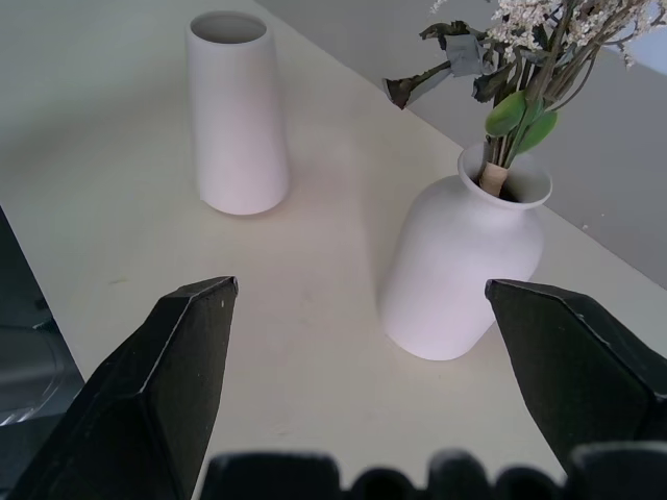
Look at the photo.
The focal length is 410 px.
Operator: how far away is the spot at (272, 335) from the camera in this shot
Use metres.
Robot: 0.292 metres
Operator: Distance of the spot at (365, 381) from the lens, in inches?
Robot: 10.9 inches
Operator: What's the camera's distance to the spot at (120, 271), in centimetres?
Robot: 30.8 centimetres
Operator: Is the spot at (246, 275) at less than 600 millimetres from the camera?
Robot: Yes
